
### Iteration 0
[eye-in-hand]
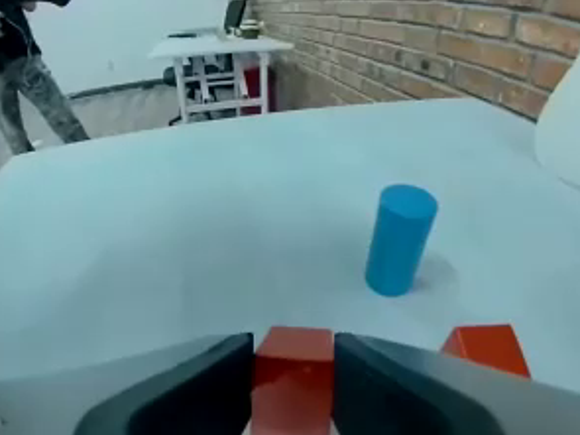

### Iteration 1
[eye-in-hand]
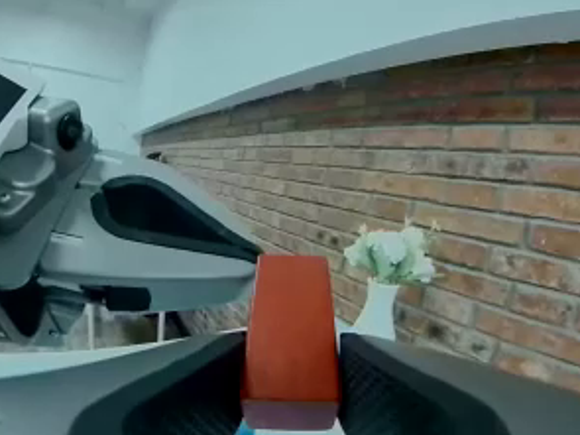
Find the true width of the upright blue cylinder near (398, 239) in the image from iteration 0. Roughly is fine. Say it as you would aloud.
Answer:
three centimetres
